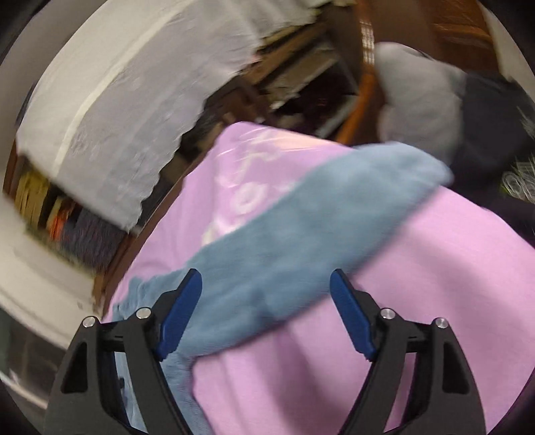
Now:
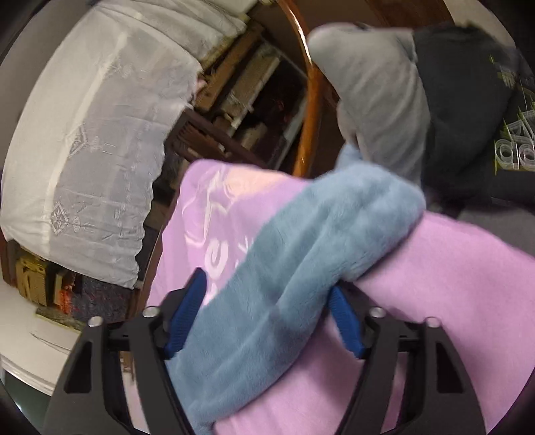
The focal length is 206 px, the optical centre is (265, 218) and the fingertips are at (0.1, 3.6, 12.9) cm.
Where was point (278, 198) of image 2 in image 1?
[329, 153]
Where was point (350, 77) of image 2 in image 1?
[402, 88]
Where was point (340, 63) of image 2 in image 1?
[397, 75]
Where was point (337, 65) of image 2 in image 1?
[394, 75]
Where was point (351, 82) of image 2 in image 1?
[402, 92]
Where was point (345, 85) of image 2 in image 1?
[396, 93]
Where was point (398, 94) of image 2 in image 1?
[439, 114]
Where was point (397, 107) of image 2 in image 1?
[436, 122]
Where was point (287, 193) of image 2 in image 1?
[339, 151]
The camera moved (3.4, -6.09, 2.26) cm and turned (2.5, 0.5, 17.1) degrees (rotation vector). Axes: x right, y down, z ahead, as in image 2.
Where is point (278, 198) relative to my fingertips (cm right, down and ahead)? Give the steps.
Match in image 1: (329, 153)
Lens distortion: too large to triangulate
Depth by eye ≈ 20.6 cm
Right of the camera = (x - centre x) * depth / focal length = (278 - 265) * 20.6 / 206 = 1.3 cm
Down from the camera = (y - centre y) * depth / focal length = (198 - 218) * 20.6 / 206 = -2.0 cm
From the fingertips = (right, down, depth) - fingertips = (1.3, -2.0, 20.6) - (0.1, 3.6, 12.9) = (1.2, -5.6, 7.7) cm
If I closed now, would that point be between the fingertips? no
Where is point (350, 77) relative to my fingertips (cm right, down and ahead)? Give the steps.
Match in image 1: (402, 88)
Lens distortion: too large to triangulate
Depth by eye ≈ 19.2 cm
Right of the camera ≈ 10.4 cm
Down from the camera ≈ -17.2 cm
From the fingertips = (right, down, depth) - fingertips = (10.4, -17.2, 19.2) - (0.1, 3.6, 12.9) = (10.3, -20.8, 6.3) cm
If I closed now, would that point be between the fingertips? no
